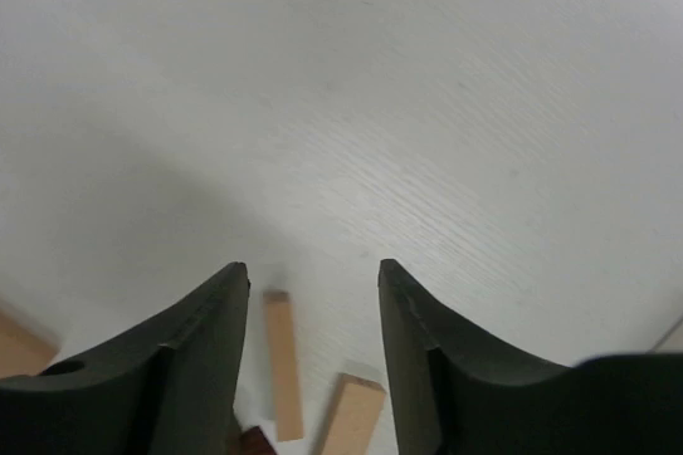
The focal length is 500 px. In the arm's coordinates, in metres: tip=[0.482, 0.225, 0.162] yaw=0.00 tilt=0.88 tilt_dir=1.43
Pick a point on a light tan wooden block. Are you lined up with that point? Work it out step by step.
Light tan wooden block: at (355, 411)
Going straight down, the gripper lands at: (283, 241)
Error right in the picture ≈ 0.038 m
Error up in the picture ≈ -0.096 m
Picture right, in the arm's axes = (cos(yaw), sin(yaw)) = (cos(0.00), sin(0.00)) = (1.000, 0.000)
Picture up, in the arm's axes = (-sin(yaw), cos(yaw)) = (0.000, 1.000)
Move = error right × picture right + error up × picture up = 0.038 × (1.000, 0.000) + (-0.096) × (0.000, 1.000) = (0.038, -0.096) m
Target = tip + move = (0.482, 0.225) + (0.038, -0.096) = (0.520, 0.129) m
Distance to move = √(0.038² + (-0.096)²) = 0.103 m
Lined up (within 0.02 m)? 0.103 ≥ 0.02, so no
